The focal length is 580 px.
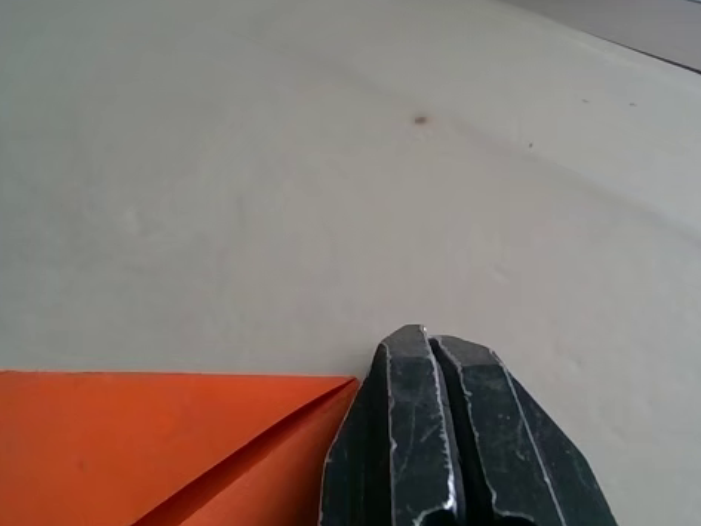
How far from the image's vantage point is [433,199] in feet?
0.429

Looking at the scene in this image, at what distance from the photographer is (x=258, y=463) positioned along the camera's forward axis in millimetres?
90

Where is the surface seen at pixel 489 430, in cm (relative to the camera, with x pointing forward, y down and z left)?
(6.5, 1.9, -1.6)

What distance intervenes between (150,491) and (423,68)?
0.123 meters

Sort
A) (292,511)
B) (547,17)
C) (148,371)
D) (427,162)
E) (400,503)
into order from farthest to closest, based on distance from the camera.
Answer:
(547,17) → (427,162) → (148,371) → (292,511) → (400,503)

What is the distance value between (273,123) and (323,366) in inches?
2.76

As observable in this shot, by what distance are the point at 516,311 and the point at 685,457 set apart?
0.038 meters

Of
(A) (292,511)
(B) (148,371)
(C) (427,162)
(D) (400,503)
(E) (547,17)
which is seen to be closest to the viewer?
(D) (400,503)

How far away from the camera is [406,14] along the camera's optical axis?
6.88 inches

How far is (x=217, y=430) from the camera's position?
9.6 centimetres

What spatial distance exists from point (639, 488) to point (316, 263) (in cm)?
7.2

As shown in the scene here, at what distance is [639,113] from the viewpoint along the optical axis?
0.144 meters

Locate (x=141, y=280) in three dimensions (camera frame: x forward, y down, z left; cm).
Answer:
(12.1, 0.4, 4.3)

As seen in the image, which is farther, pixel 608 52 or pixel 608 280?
pixel 608 52

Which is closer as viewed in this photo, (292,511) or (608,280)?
(292,511)

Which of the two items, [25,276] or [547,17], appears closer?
[25,276]

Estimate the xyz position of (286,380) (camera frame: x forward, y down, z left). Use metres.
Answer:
(0.104, 0.021, 0.011)

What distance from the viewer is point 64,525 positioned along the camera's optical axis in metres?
0.087

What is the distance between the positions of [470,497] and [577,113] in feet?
0.381

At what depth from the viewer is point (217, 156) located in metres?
0.142

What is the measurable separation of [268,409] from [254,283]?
3.0cm

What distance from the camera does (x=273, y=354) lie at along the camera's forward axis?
108 millimetres

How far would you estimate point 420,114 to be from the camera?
0.148 m
